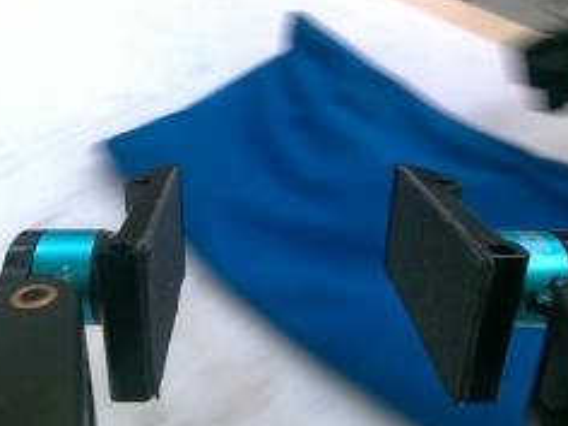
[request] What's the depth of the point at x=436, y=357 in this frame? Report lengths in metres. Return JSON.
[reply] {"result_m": 0.091}
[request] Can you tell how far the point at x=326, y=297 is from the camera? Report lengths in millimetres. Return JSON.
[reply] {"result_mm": 223}
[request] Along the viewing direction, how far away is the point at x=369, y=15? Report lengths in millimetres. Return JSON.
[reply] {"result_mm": 425}
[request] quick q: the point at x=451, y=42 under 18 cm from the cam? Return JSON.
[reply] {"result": false}
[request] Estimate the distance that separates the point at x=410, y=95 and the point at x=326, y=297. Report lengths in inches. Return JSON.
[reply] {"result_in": 6.7}
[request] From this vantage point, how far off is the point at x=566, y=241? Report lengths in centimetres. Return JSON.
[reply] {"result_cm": 8.6}
